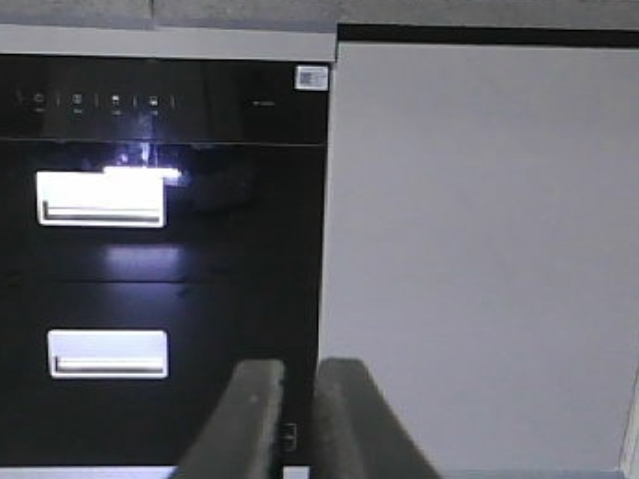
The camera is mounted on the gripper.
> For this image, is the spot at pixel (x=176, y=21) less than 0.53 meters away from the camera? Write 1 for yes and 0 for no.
0
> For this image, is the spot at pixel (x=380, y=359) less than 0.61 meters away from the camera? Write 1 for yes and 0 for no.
0
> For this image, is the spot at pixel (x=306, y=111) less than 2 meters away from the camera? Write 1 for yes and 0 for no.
1
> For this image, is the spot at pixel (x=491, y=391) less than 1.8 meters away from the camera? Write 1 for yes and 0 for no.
1
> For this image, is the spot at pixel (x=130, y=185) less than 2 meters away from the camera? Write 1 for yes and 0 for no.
1
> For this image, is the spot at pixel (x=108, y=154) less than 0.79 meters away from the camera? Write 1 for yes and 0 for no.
0
